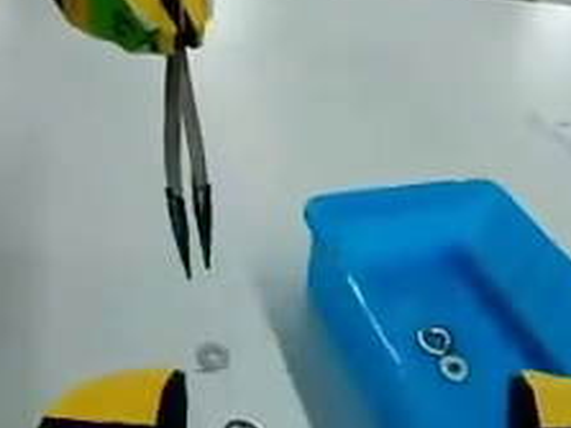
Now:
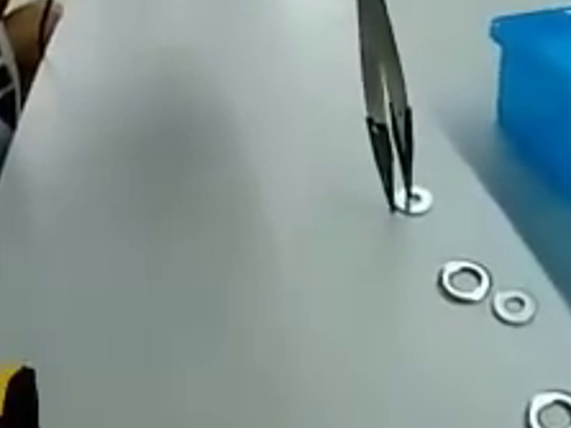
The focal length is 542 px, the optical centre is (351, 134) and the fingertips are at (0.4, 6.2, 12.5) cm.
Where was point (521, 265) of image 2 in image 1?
out of view
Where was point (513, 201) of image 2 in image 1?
[302, 369]
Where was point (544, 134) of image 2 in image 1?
[338, 315]
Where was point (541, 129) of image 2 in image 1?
[337, 309]
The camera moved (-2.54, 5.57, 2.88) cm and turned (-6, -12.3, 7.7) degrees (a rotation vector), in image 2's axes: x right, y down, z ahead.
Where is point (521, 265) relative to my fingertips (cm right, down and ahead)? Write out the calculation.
In image 1: out of view, so can't triangulate
Estimated depth ≈ 19.3 cm
Right of the camera ≈ 6.4 cm
Down from the camera ≈ 4.9 cm
From the fingertips = (right, down, depth) - fingertips = (6.4, 4.9, 19.3) - (0.4, 6.2, 12.5) = (6.0, -1.3, 6.8) cm
Would closing now pinch that exact spot? no
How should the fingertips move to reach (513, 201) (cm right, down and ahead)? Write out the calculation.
In image 1: (302, 369)
Lens distortion: too large to triangulate
Estimated depth ≈ 22.2 cm
Right of the camera ≈ 6.9 cm
Down from the camera ≈ 2.8 cm
From the fingertips = (right, down, depth) - fingertips = (6.9, 2.8, 22.2) - (0.4, 6.2, 12.5) = (6.5, -3.4, 9.7) cm
Would closing now pinch that exact spot? no
